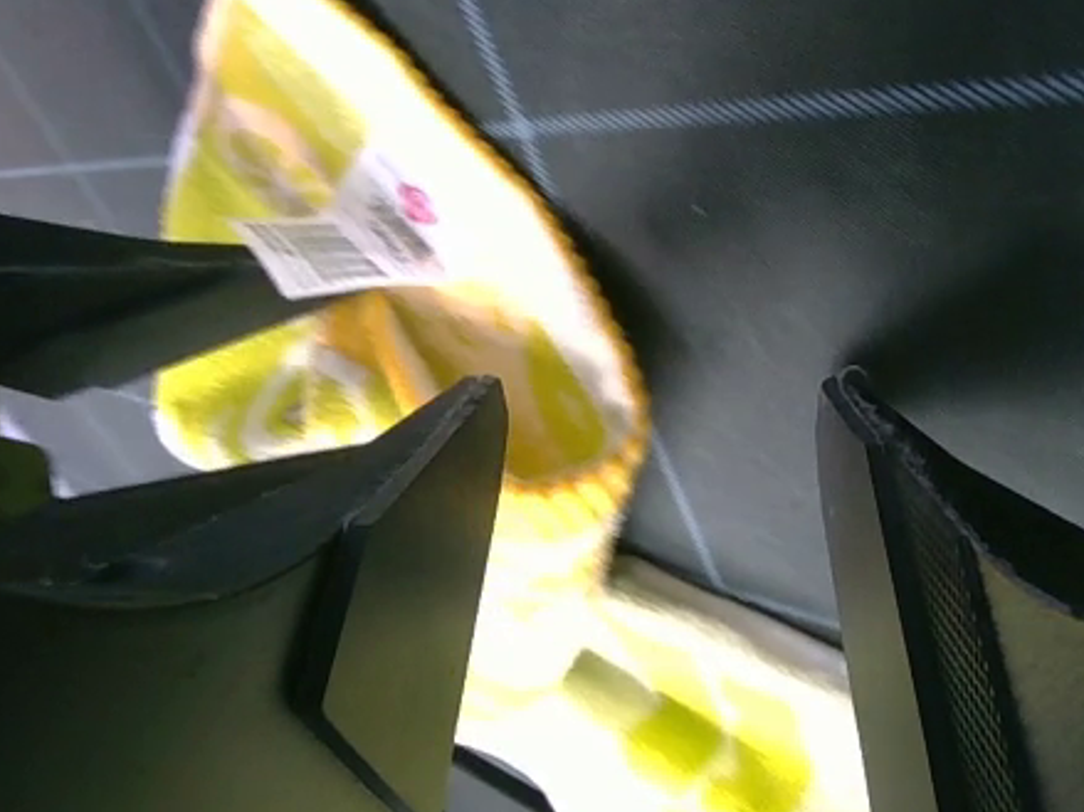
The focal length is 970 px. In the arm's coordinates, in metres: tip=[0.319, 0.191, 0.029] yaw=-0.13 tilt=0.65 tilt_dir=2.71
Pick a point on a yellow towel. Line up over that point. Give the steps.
Yellow towel: pixel (680, 724)
Where the gripper would land: (719, 340)
Offset right in the image: about -0.005 m
Offset up in the image: about -0.136 m
Image right, in the arm's axes = (cos(yaw), sin(yaw)) = (cos(-0.13), sin(-0.13)) = (0.992, -0.130)
Image up, in the arm's axes = (-sin(yaw), cos(yaw)) = (0.130, 0.992)
Move = offset right * image right + offset up * image up = -0.005 * (0.992, -0.130) + (-0.136) * (0.130, 0.992) = (-0.023, -0.134) m
Goal = tip + move = (0.319, 0.191) + (-0.023, -0.134) = (0.296, 0.057) m
Length of the move = sqrt((-0.023)^2 + (-0.134)^2) = 0.136 m
Lined up before the move (within 0.02 m)? 0.136 >= 0.02, so no
